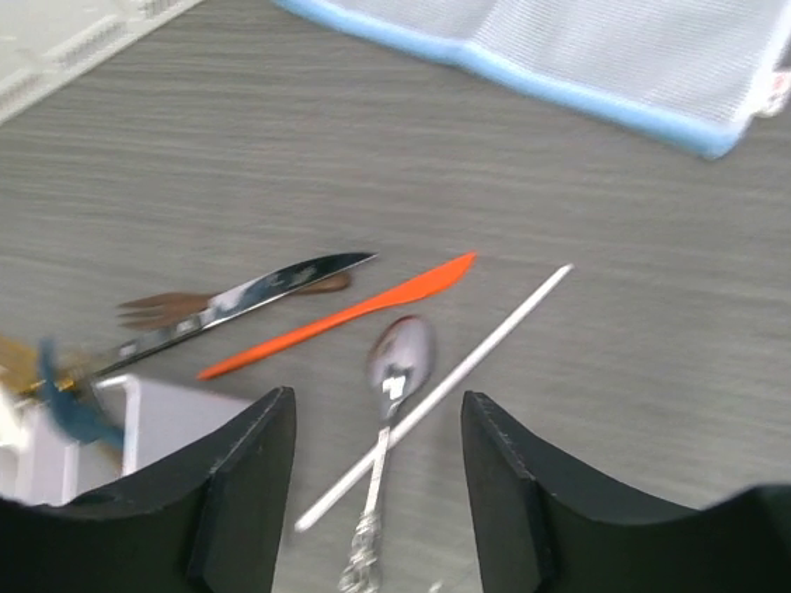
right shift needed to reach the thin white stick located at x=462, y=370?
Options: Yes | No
Yes
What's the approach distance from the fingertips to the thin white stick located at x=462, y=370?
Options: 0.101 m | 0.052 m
0.101 m
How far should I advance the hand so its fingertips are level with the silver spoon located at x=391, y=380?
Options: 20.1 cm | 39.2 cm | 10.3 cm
10.3 cm
